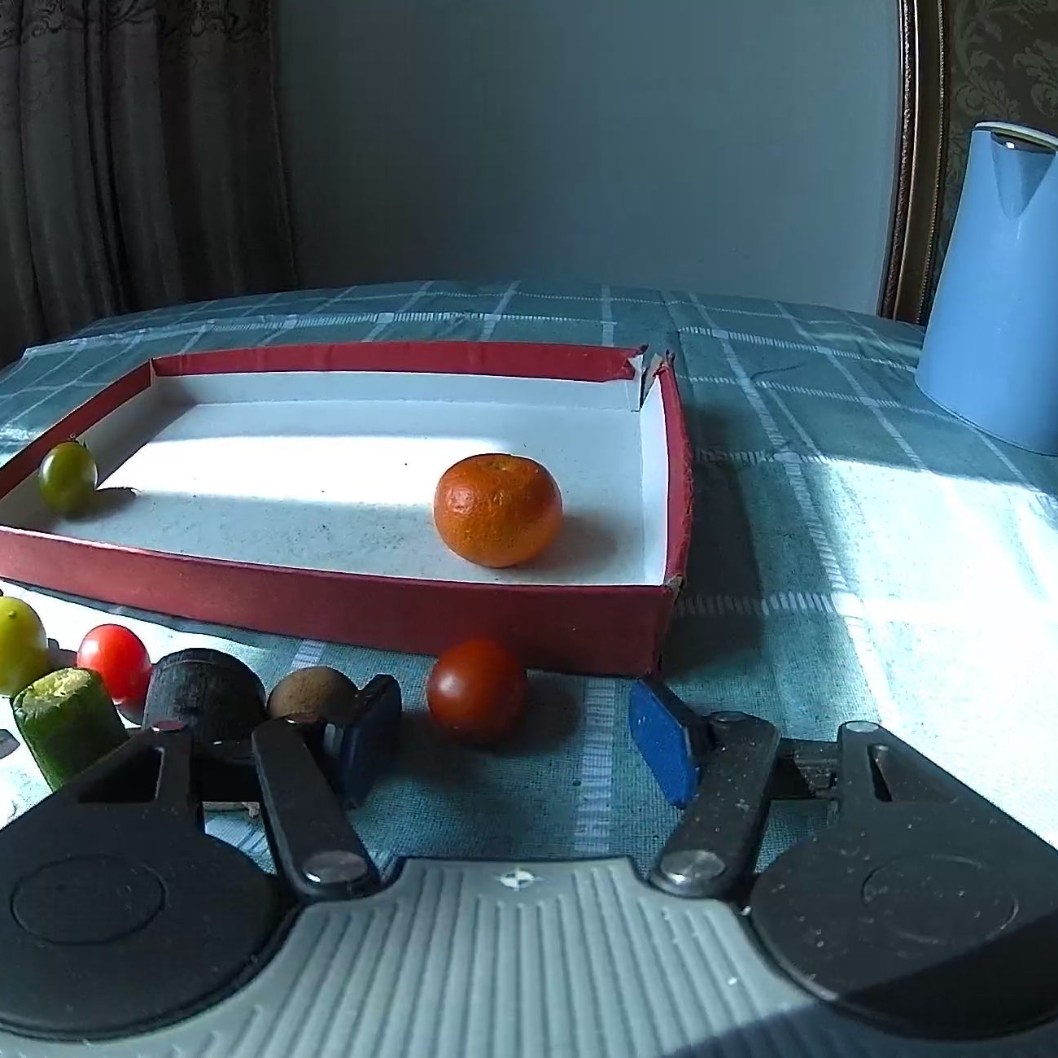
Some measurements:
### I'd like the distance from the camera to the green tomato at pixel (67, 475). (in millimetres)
approx. 237 millimetres

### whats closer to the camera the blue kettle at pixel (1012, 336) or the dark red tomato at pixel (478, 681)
the dark red tomato

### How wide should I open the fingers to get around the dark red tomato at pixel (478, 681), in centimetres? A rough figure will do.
approx. 3 centimetres

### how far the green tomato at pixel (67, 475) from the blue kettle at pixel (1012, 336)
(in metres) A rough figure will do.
approx. 0.57 metres

